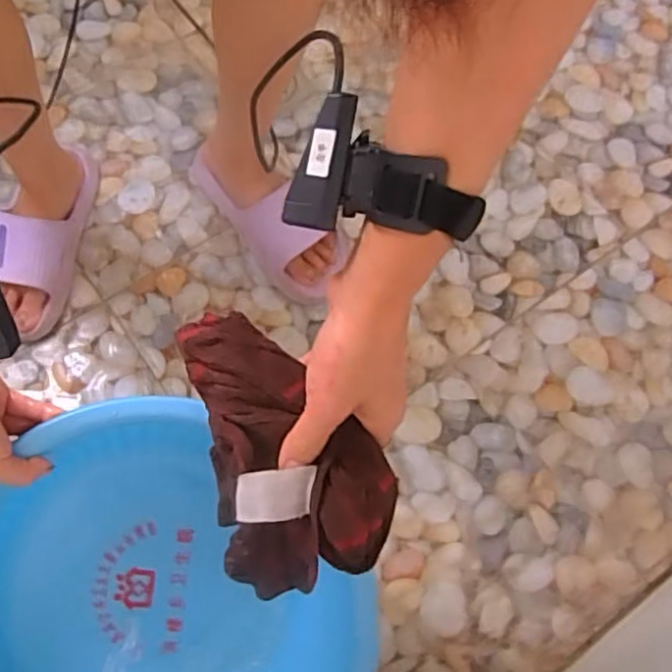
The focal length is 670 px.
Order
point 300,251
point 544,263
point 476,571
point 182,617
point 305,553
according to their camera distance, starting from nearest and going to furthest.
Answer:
point 305,553, point 182,617, point 476,571, point 300,251, point 544,263

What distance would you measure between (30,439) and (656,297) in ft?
2.502

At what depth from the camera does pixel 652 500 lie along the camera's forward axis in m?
0.794

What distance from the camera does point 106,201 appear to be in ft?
2.813

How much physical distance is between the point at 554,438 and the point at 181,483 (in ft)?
1.416

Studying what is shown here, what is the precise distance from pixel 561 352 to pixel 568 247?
0.152m

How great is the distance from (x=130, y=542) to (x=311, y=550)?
0.983 feet

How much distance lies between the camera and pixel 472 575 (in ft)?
2.411

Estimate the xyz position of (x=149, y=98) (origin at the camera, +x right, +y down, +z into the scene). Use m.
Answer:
(-0.272, -0.340, 0.930)

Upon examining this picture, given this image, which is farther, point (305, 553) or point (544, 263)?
point (544, 263)

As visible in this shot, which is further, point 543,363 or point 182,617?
point 543,363

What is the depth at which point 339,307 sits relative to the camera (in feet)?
1.199

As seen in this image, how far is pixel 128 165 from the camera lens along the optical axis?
88.4cm

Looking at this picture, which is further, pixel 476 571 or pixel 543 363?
pixel 543 363

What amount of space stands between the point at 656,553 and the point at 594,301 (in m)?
0.301

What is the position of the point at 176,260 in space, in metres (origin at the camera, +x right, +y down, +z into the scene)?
(-0.210, -0.098, 0.837)

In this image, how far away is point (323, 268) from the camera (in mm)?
834

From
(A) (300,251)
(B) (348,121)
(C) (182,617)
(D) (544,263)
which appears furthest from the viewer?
(D) (544,263)

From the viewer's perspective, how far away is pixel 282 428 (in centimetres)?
40.2

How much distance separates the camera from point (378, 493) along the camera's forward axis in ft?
1.280

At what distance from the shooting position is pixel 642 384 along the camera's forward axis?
2.805ft

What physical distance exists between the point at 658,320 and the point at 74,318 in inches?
28.38

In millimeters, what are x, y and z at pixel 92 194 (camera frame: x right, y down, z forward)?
(-325, -187, 849)
